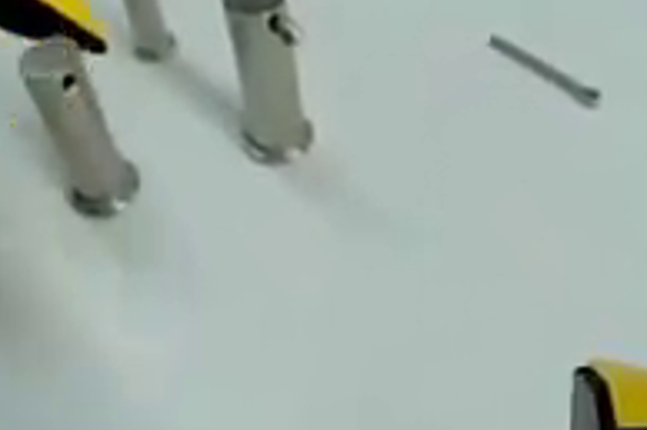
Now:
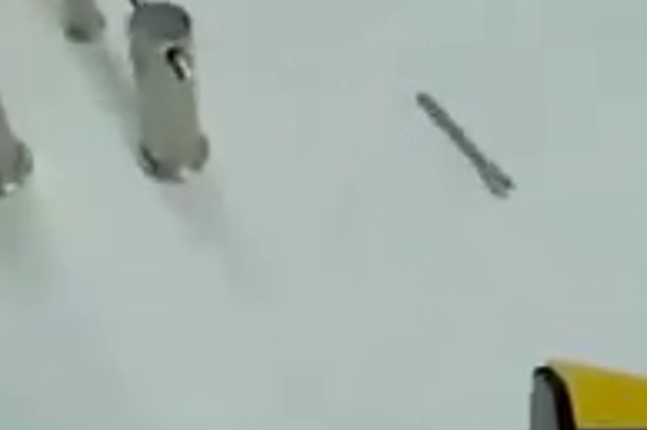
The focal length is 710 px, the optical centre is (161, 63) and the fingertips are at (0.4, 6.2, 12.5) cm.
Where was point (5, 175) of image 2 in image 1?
[113, 194]
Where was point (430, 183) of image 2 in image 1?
[522, 117]
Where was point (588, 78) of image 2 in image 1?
out of view
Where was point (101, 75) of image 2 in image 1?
[184, 85]
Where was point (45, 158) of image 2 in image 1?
[151, 167]
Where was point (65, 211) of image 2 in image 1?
[184, 214]
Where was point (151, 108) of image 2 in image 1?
[252, 93]
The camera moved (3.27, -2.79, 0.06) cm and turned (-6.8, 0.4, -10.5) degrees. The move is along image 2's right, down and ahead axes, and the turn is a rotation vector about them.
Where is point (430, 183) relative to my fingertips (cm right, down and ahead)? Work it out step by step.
Same point in image 1: (522, 117)
Lens distortion: large, but it mostly cancels out here
Without the rotation = (522, 117) rotated by (6.8, -0.4, 10.5) degrees = (505, 97)
Parallax in y = 97 - 183 = -86 px
Pixels from centre = 97 - 63 = 34 px
Depth = (focal length * move down - pixels from centre * move ahead) / parallax = (710 * (-2.79) - 34 * 0.06) / (-86) = (-1980.9 - 2.04) / (-86) = -1982.94 / (-86) = 23.1 cm
Right of the camera ≈ 9.2 cm
Down from the camera ≈ 4.1 cm
Offset = (right, down, depth) - fingertips = (9.2, 4.1, 23.1) - (0.4, 6.2, 12.5) = (8.8, -2.1, 10.6) cm
If I closed now, would that point be between the fingertips? no
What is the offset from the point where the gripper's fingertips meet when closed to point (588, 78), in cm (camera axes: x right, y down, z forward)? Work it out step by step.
Same point in image 1: out of view, so can't triangulate
Depth by eye ≈ 26.0 cm
Right of the camera ≈ 17.9 cm
Down from the camera ≈ 0.6 cm
Offset = (right, down, depth) - fingertips = (17.9, 0.6, 26.0) - (0.4, 6.2, 12.5) = (17.5, -5.6, 13.5) cm
If I closed now, would that point be between the fingertips? no
